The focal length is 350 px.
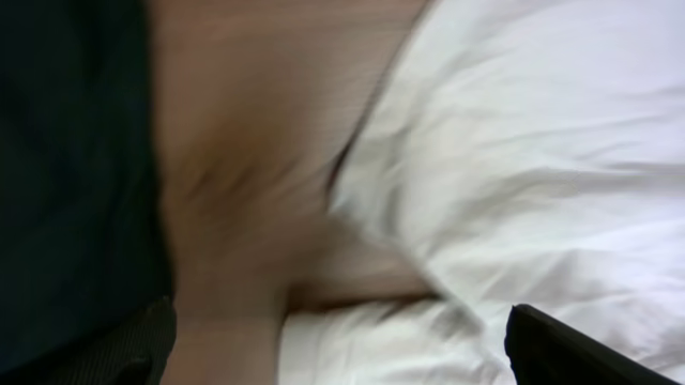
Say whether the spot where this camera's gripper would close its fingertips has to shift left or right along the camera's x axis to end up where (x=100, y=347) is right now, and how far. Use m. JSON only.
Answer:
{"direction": "left", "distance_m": 0.046}

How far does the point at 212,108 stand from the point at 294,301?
0.506ft

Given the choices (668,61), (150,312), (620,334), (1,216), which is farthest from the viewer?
(620,334)

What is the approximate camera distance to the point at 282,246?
0.853 feet

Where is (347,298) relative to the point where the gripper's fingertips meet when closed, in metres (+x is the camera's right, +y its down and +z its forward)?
(0.004, 0.048, 0.175)

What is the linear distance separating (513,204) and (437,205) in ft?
0.19

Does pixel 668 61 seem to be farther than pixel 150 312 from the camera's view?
Yes

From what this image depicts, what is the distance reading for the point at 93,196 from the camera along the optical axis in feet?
0.76

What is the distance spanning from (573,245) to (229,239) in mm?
264

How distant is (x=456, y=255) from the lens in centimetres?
26.7

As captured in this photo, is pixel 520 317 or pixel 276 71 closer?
pixel 520 317

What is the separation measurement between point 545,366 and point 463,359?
0.23 m

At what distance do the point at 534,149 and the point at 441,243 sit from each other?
9.7 cm

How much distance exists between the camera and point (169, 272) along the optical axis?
257 millimetres

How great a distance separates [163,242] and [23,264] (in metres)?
0.08

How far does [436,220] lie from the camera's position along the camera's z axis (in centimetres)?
26.1

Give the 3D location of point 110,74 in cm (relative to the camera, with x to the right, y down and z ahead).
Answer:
(-14.7, -7.6, 21.7)

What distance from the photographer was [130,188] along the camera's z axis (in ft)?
0.77

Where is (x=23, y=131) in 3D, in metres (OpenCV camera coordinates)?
(-0.201, -0.039, 0.215)

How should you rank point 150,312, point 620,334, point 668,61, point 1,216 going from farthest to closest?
1. point 620,334
2. point 668,61
3. point 1,216
4. point 150,312

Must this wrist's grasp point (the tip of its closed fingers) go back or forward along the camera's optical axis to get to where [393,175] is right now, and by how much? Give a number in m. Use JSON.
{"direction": "forward", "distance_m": 0.158}

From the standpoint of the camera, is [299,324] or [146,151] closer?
[146,151]

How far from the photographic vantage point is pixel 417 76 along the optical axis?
9.51 inches

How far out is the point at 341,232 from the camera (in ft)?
0.85

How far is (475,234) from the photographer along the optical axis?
265mm

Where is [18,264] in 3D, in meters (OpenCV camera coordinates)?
(-0.211, 0.046, 0.223)

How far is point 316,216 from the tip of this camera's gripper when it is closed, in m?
0.16
